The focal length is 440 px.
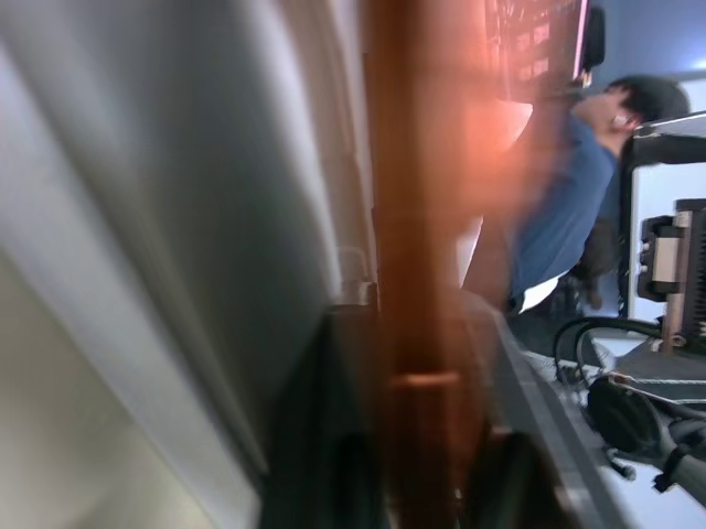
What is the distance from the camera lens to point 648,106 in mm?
870

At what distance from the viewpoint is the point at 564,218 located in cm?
85.4

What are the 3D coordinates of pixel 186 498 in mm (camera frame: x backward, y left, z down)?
(-87, 33, 47)

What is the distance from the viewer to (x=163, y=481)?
8.5 centimetres

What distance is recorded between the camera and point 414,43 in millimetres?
61

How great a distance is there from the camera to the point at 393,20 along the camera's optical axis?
0.062m

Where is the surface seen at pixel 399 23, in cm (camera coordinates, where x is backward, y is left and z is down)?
(-6.2, -0.7, -3.5)

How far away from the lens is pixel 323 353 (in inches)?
2.83

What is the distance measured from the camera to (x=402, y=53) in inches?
2.42

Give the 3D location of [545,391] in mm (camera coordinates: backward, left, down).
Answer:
(-67, -30, 19)

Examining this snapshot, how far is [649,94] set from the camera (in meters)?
0.875

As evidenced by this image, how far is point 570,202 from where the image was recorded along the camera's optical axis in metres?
0.843
